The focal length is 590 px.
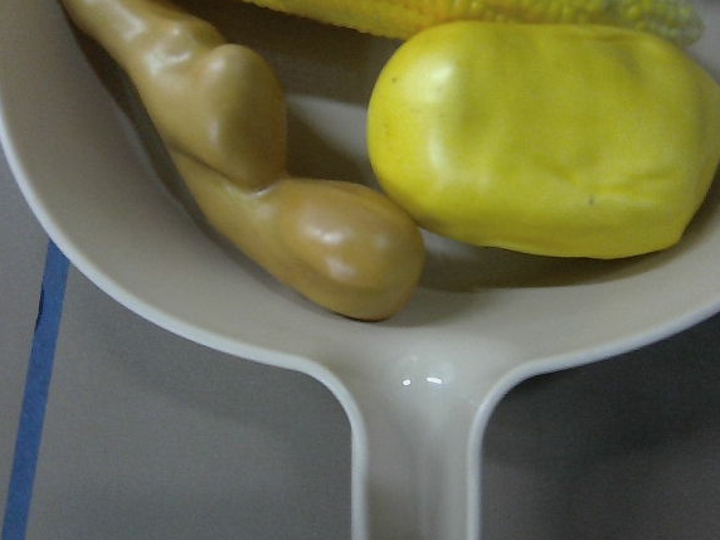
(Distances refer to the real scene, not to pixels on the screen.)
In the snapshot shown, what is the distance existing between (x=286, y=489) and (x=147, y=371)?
0.065 m

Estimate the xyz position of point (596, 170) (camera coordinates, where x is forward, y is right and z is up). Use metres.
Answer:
(0.140, 0.057, 0.024)

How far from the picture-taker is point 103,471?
21.3cm

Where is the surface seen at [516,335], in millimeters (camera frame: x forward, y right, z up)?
(149, 40, -17)

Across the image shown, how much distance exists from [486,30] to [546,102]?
24 millimetres

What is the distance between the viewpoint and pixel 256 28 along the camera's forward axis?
0.638ft

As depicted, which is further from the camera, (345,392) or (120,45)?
(120,45)

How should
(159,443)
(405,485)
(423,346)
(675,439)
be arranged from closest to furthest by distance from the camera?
1. (405,485)
2. (423,346)
3. (675,439)
4. (159,443)

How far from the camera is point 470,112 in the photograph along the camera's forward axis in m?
0.141

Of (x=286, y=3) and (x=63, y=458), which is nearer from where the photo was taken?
(x=286, y=3)

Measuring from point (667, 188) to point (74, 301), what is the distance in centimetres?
19.9

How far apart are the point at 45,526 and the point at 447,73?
0.211 metres

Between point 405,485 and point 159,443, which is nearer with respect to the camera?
point 405,485

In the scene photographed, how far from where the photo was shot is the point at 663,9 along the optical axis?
153 millimetres

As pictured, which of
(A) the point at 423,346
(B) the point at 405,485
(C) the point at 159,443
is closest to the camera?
(B) the point at 405,485

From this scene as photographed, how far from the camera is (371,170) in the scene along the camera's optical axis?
19.0 cm

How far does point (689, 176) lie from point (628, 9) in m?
0.047

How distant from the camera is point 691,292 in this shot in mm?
138

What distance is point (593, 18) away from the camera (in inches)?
5.89

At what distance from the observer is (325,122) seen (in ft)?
0.631

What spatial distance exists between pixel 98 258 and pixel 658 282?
0.144 meters

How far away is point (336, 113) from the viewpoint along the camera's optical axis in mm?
192

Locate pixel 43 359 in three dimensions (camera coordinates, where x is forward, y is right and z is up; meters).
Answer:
(0.220, -0.118, -0.033)
